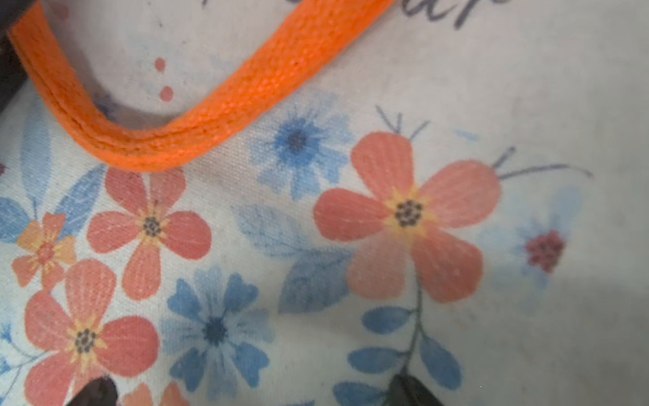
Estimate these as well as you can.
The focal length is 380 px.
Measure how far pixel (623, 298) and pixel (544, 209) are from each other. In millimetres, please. 23 mm
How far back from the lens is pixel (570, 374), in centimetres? 10.0 cm
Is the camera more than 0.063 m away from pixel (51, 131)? Yes
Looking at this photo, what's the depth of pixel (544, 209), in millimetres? 99 mm
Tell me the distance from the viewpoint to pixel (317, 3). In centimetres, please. 8.7 cm
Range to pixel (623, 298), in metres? 0.098 m
